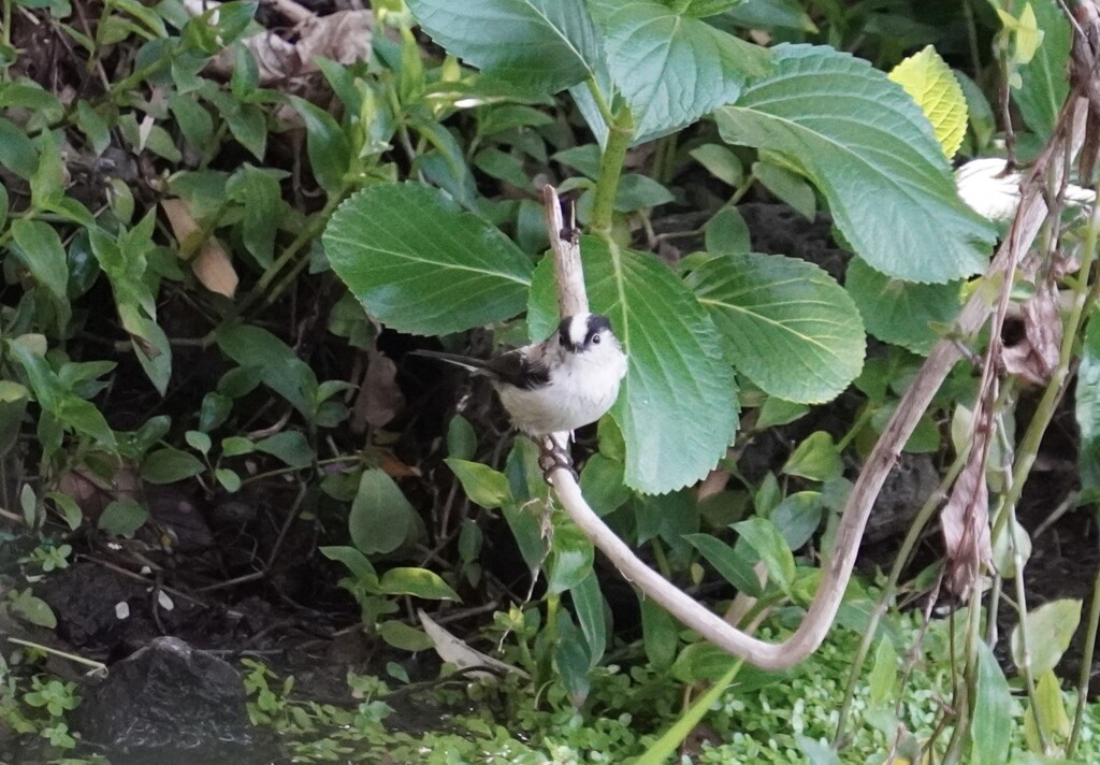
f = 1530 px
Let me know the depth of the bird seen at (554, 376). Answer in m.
Approx. 0.770 metres
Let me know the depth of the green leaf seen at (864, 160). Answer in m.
Approx. 0.711 metres
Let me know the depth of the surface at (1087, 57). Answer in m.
Approx. 0.588 metres
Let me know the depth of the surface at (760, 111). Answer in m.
Approx. 0.723 metres
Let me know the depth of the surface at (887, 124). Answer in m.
Approx. 0.714 metres
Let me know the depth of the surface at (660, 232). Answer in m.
Approx. 0.947 metres
